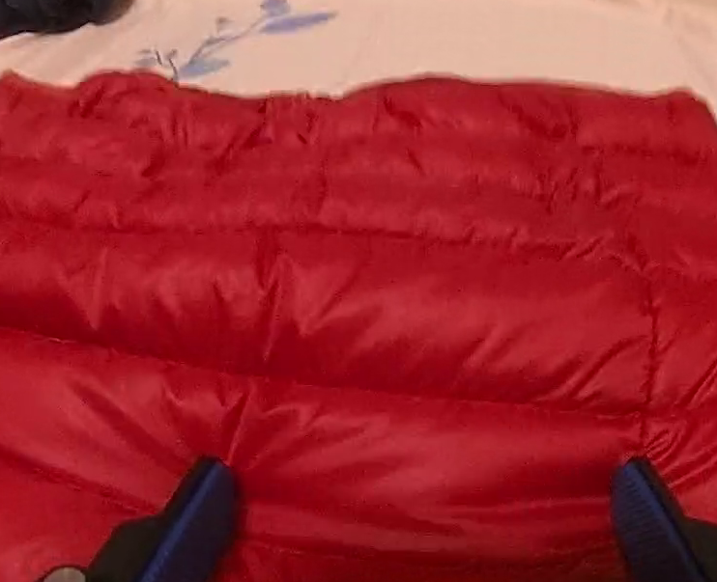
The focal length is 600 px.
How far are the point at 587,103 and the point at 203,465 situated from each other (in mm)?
176

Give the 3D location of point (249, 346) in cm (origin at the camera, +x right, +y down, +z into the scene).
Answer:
(-2.2, 1.1, 11.9)

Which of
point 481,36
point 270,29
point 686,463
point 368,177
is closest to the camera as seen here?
point 686,463

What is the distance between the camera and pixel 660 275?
0.128 metres

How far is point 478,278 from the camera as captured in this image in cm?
12.1

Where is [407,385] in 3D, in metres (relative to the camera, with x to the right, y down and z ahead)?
(0.009, 0.018, 0.115)

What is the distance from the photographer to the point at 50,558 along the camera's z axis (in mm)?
96

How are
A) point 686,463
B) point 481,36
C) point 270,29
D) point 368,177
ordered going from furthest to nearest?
point 270,29, point 481,36, point 368,177, point 686,463

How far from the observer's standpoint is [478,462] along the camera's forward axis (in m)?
0.105

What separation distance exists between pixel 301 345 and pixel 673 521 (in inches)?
3.00

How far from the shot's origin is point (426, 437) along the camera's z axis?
10.8 cm

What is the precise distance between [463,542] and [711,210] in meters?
0.129

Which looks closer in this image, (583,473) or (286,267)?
(583,473)

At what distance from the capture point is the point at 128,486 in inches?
4.37

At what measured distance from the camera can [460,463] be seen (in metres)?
0.105

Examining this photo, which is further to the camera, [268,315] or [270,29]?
[270,29]

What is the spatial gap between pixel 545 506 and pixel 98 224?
123 millimetres

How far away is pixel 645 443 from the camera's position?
104mm

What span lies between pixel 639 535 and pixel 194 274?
10.2 cm

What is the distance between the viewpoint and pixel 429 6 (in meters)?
0.465

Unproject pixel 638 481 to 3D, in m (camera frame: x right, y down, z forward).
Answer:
(0.049, 0.034, 0.093)

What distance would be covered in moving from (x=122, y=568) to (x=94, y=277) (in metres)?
0.071

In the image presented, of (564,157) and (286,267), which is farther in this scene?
(564,157)
